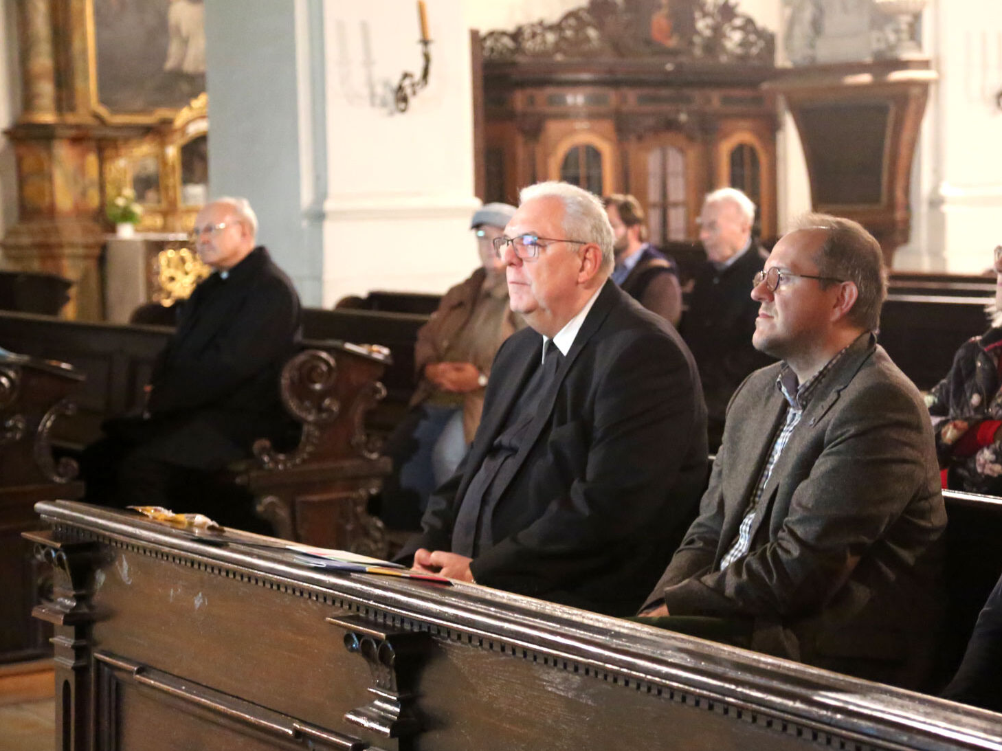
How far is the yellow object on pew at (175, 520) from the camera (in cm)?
317.8
